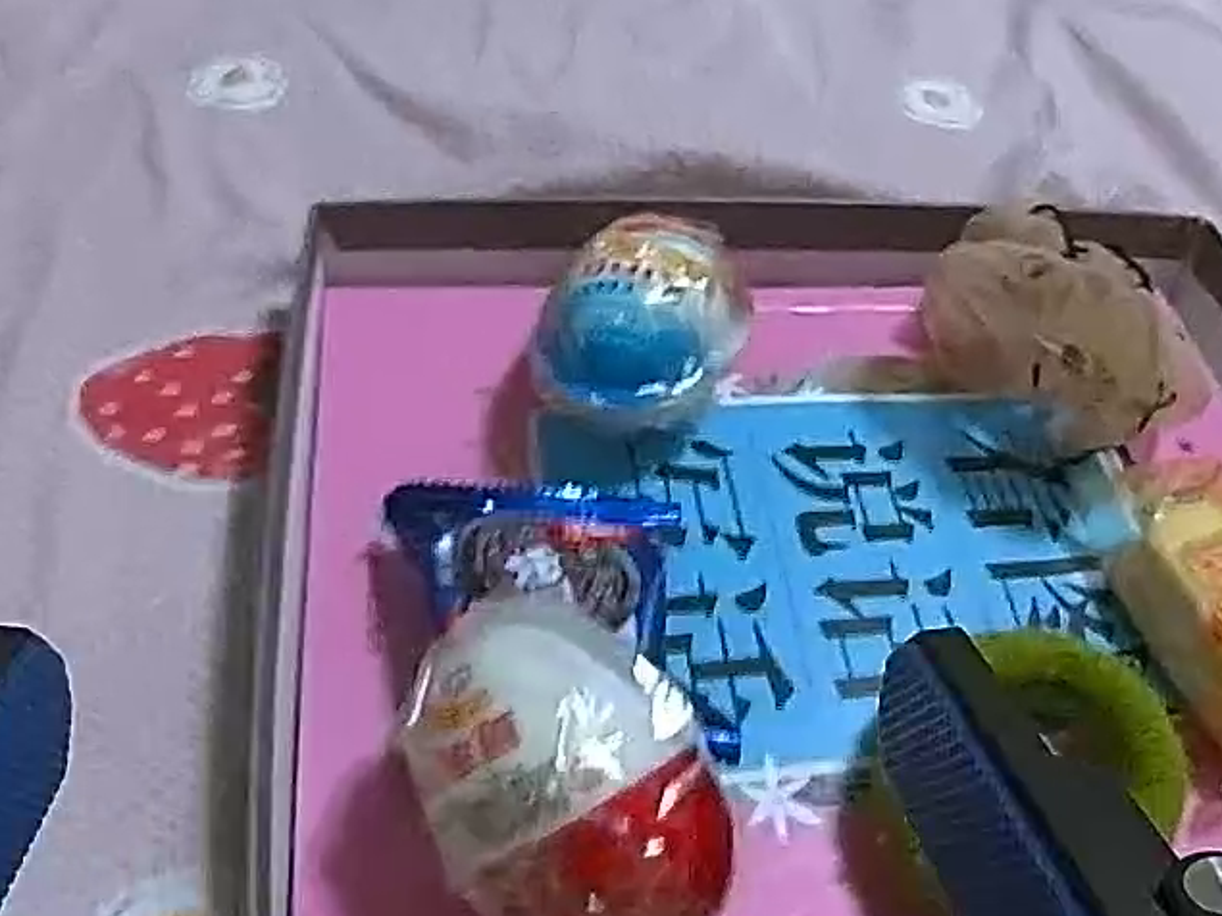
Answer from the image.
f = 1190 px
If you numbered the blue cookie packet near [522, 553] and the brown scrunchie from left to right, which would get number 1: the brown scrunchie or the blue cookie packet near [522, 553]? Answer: the blue cookie packet
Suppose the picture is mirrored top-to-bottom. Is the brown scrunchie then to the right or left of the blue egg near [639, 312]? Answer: right
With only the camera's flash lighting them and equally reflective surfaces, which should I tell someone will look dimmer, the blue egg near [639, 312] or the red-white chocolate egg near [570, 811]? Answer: the blue egg
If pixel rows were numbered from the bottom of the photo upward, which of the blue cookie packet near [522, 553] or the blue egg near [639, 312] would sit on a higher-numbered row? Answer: the blue egg
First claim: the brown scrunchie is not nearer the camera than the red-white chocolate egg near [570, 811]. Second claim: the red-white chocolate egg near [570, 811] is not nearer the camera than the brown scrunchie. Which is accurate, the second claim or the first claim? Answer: the first claim
